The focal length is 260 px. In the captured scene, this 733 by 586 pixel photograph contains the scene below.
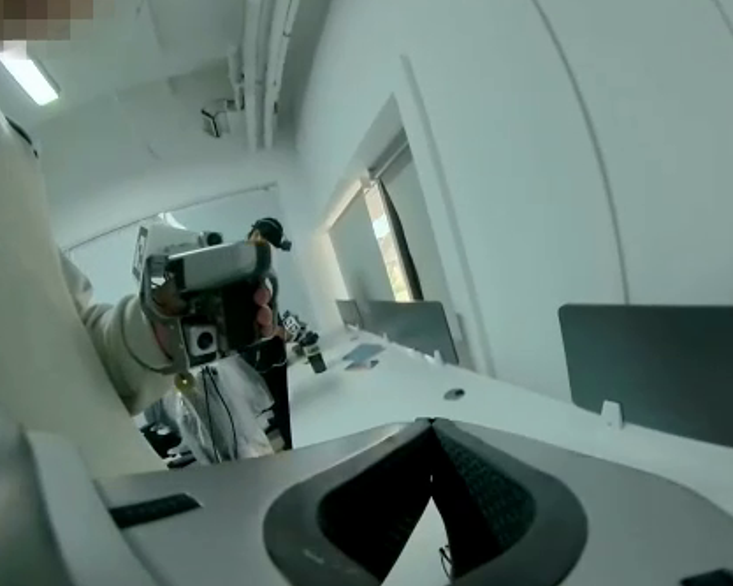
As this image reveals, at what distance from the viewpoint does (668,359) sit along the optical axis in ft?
0.74

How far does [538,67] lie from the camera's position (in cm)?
37.4

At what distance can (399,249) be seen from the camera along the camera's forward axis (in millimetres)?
1593

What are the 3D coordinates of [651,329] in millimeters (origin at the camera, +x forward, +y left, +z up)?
(246, -407, -59)

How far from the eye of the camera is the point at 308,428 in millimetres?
816

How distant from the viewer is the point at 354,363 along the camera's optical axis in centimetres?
129.9

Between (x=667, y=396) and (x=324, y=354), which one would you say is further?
(x=324, y=354)

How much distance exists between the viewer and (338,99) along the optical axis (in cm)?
136.8

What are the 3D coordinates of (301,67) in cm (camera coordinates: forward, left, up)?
(189.3, 64.9, 188.1)

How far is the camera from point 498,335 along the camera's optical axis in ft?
2.47

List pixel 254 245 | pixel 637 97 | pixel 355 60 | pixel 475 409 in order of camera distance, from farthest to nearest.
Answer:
pixel 355 60 > pixel 475 409 > pixel 637 97 > pixel 254 245

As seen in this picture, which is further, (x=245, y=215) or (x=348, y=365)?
(x=245, y=215)

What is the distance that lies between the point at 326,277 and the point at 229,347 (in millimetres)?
2522

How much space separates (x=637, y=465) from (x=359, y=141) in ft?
5.03

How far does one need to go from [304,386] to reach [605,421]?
1135mm

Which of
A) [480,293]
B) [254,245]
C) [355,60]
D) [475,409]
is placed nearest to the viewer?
[254,245]

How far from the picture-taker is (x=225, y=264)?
0.674 feet

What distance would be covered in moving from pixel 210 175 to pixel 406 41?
2.34 metres

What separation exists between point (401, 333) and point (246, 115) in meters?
2.33

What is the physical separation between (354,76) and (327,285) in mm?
1936

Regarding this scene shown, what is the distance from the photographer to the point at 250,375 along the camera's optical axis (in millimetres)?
1032

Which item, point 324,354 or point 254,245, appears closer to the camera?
point 254,245

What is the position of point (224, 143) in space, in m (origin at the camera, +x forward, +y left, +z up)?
(2.420, 1.486, 1.457)
